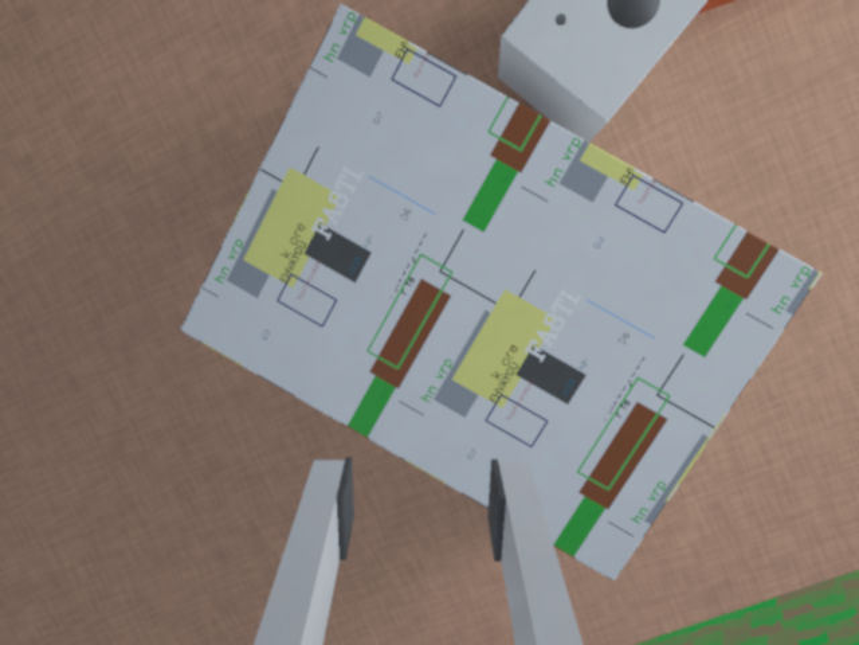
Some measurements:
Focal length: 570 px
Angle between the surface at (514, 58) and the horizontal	90 deg
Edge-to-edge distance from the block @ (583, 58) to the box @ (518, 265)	2.0 centimetres
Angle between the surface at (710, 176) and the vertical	90 deg
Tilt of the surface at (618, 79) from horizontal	0 deg
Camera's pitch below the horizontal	81 deg
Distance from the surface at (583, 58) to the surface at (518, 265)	10.2 centimetres
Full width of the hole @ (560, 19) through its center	0.5 centimetres
